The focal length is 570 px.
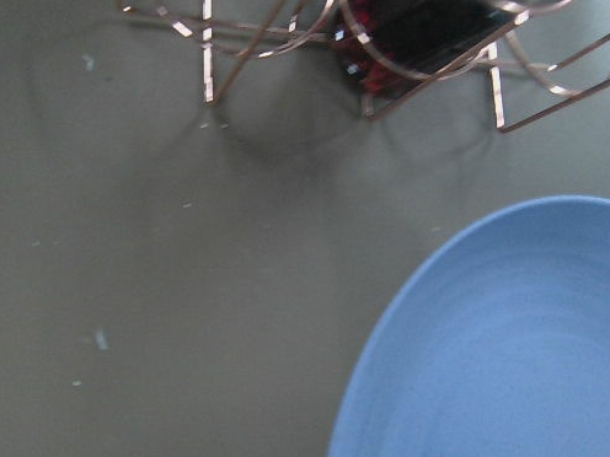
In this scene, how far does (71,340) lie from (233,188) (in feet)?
0.334

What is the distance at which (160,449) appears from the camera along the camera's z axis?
24.4cm

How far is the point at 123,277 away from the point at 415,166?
6.64 inches

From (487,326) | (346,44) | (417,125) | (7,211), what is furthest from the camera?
(417,125)

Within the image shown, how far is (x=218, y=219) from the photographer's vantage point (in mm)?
274

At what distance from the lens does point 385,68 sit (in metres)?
0.279

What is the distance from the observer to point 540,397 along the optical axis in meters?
0.210

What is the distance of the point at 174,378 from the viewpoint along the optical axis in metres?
0.252

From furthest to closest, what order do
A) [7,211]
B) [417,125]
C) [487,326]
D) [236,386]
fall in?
1. [417,125]
2. [236,386]
3. [7,211]
4. [487,326]

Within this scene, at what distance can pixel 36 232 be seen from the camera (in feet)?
0.792

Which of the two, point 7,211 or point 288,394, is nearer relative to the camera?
point 7,211

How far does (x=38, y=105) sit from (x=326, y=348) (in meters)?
0.175

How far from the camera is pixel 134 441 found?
241 mm

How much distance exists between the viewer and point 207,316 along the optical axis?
0.863 ft

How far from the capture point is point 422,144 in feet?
1.075

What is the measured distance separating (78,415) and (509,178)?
10.57 inches

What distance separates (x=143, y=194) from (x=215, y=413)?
0.106m

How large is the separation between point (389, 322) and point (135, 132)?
6.12 inches

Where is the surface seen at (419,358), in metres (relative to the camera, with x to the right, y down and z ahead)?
(0.038, 0.043, 0.191)

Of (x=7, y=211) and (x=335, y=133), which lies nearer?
(x=7, y=211)

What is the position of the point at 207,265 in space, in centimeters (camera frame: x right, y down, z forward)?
(-4.6, 1.8, 26.8)

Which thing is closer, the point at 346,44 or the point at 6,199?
the point at 6,199

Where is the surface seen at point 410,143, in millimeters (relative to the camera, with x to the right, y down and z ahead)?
(58, -48, 325)
